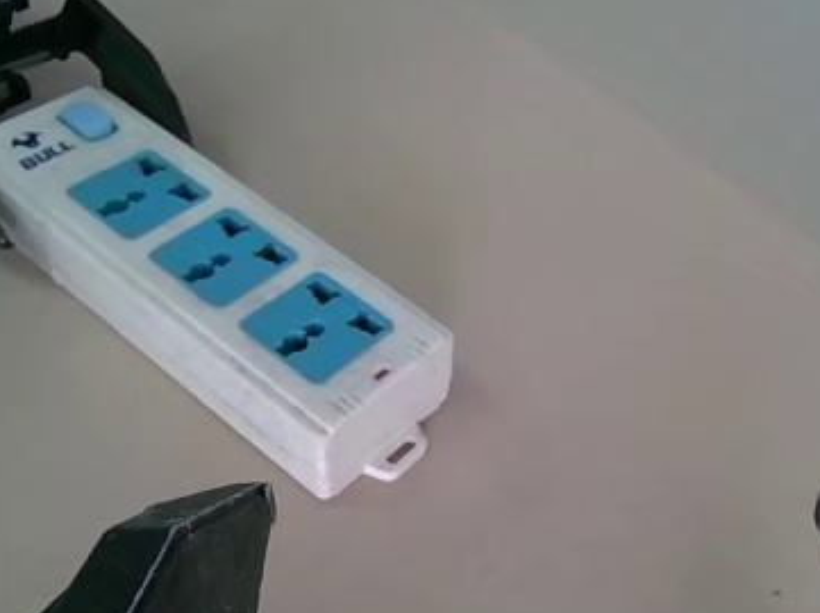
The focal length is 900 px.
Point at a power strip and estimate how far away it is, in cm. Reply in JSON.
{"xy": [273, 328], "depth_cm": 26.5}
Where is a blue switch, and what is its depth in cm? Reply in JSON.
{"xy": [91, 123], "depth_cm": 30.5}
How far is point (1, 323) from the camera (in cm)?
29.1
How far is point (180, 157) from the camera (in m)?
0.304
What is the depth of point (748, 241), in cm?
37.8
